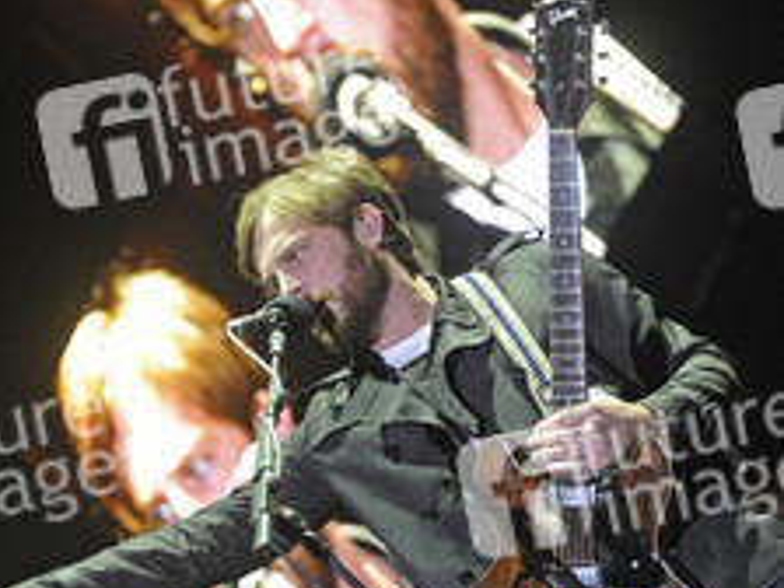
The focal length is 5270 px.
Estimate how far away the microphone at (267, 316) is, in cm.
685.0
